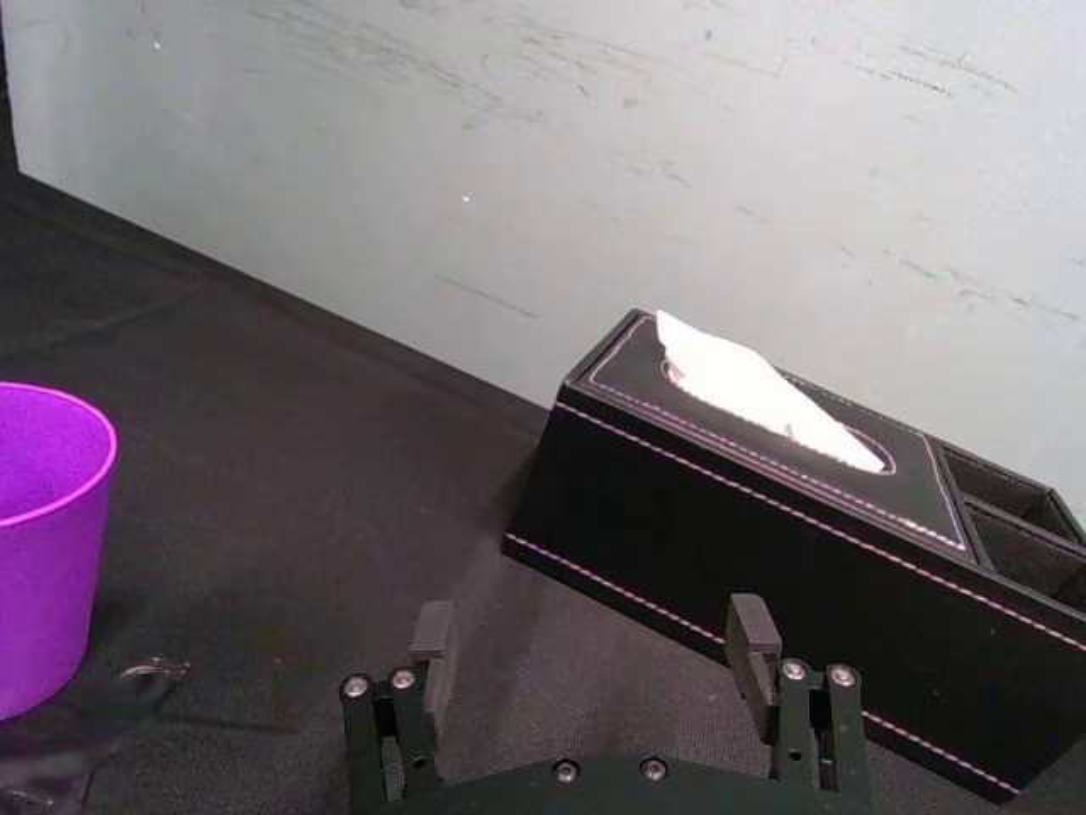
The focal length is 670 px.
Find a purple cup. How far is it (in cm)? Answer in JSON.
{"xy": [44, 545], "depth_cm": 16.4}
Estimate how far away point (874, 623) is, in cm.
26.1
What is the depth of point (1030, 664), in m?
0.24
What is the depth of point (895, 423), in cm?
34.4
